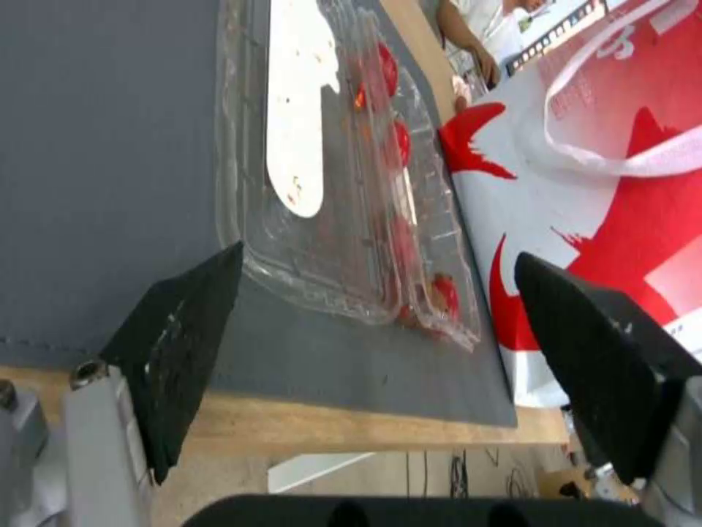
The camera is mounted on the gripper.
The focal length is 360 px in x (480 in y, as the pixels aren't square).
range to the clamshell at (x=329, y=218): 19.6 cm
distance camera to the spot at (x=121, y=275): 10.0 cm
nearer of the spot at (x=251, y=362) and the spot at (x=491, y=298): the spot at (x=251, y=362)
depth of the spot at (x=167, y=430): 7.9 cm
